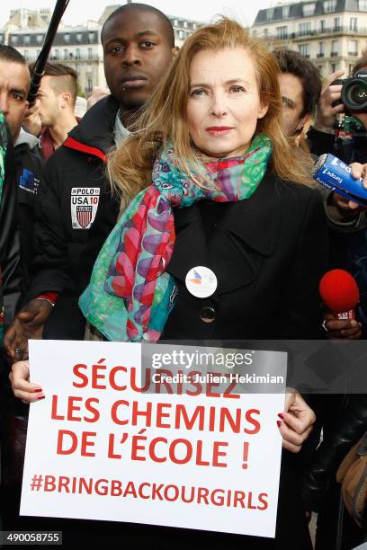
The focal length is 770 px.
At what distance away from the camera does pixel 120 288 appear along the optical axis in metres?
2.42

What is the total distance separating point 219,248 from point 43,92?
486cm

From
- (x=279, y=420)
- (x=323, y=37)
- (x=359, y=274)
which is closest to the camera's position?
(x=279, y=420)

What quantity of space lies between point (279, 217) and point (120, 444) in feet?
2.77

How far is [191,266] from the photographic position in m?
2.38

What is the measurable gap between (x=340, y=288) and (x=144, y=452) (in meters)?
0.79

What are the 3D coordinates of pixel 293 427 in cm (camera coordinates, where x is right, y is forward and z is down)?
(31, 220, 43)

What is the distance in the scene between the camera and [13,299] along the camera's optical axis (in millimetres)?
3150

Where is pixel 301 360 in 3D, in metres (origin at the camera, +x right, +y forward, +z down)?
(0.37, 2.40, 0.27)

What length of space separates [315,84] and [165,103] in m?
1.94

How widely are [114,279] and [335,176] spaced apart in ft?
2.45

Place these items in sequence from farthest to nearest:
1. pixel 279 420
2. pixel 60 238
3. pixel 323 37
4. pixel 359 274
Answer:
pixel 323 37
pixel 60 238
pixel 359 274
pixel 279 420

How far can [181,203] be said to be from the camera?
2.45 meters

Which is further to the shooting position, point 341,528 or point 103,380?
point 341,528

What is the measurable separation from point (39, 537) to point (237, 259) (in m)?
1.08

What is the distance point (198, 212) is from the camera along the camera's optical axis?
2.47m

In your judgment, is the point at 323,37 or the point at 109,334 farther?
the point at 323,37

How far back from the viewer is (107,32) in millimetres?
3660

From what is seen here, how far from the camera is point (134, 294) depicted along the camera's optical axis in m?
2.37

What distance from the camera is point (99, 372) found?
2.29m

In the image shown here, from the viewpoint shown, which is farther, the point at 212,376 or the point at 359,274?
the point at 359,274

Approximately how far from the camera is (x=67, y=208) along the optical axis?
336 centimetres

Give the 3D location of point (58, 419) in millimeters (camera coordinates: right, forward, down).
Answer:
(-374, 2322, 433)
